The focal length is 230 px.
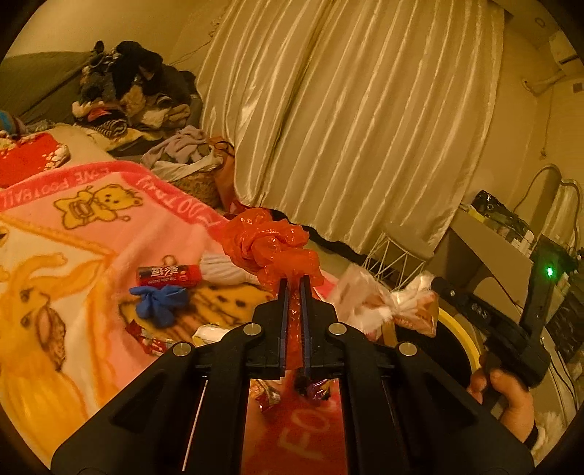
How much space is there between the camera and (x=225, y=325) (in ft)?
0.852

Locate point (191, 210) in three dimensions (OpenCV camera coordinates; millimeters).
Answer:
(-209, -46, 433)

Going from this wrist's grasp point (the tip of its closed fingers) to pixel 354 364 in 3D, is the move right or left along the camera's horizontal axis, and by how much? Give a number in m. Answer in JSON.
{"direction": "right", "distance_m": 0.021}

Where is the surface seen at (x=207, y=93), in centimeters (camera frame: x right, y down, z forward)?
(-67.7, -111.1, 145.6)

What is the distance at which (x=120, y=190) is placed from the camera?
1.401ft

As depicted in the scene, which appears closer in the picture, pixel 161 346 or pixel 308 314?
pixel 308 314

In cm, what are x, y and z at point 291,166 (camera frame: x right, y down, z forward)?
(-0.5, -44.0, 145.9)

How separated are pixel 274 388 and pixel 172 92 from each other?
71.58 inches

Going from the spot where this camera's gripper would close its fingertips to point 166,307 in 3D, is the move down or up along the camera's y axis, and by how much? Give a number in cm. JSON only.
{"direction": "down", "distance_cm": 4.7}

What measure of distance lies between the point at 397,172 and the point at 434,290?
120.9cm

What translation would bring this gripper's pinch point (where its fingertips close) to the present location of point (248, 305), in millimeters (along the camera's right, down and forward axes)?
(-62, 69, 175)

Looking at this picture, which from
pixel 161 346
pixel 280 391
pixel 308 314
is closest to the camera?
pixel 308 314

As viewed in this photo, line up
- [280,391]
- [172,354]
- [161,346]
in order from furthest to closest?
[280,391]
[161,346]
[172,354]

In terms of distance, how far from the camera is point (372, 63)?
3.485 feet

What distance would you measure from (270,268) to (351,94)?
1417 mm

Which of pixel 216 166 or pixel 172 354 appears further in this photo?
pixel 216 166

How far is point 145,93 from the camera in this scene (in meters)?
1.049

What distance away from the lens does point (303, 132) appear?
1.353 metres

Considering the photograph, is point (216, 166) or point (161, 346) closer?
point (161, 346)

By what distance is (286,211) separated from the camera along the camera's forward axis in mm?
1581

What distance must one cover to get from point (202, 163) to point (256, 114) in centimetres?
47.2

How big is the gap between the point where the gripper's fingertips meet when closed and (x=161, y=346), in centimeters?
15.5

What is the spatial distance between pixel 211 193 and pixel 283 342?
1459 millimetres

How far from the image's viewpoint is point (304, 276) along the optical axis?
12.6cm

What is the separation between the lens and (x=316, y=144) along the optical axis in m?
1.352

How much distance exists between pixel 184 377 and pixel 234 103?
5.640ft

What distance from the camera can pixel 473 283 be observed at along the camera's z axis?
1.160 meters
